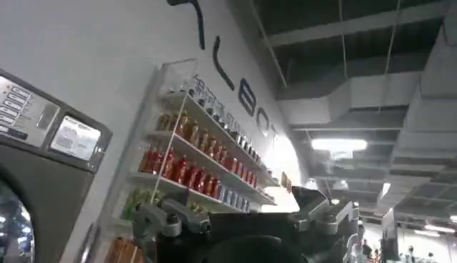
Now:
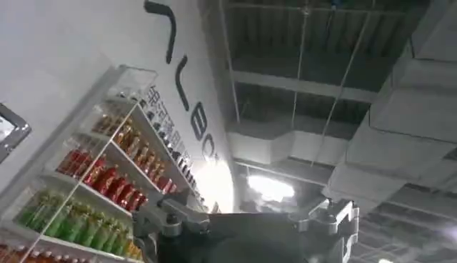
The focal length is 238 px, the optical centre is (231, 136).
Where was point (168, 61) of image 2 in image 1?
[202, 46]
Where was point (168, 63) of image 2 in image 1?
[203, 49]
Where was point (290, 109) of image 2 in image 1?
[340, 57]
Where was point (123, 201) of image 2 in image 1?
[199, 186]
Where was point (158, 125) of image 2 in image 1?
[211, 110]
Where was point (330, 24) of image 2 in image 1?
out of view
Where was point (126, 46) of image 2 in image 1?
[162, 44]
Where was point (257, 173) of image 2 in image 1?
[318, 134]
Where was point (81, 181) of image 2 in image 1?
[160, 175]
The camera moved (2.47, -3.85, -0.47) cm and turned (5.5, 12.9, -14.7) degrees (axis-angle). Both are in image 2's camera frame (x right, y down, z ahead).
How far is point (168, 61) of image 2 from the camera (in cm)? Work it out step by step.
Match in image 1: (202, 46)
Lens distortion: small
With the camera's turn undone = (202, 46) rotated by (-5.5, -12.9, 14.7) degrees = (169, 57)
Shift in y = 57 - 61 = -4 px, too small to triangulate
Depth by eye ≈ 258.7 cm
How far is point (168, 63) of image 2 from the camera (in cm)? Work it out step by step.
Match in image 1: (203, 49)
Lens distortion: small
With the camera's turn undone = (203, 49) rotated by (-5.5, -12.9, 14.7) degrees = (170, 60)
Shift in y = 60 - 63 = -3 px, too small to triangulate
Depth by eye ≈ 259.8 cm
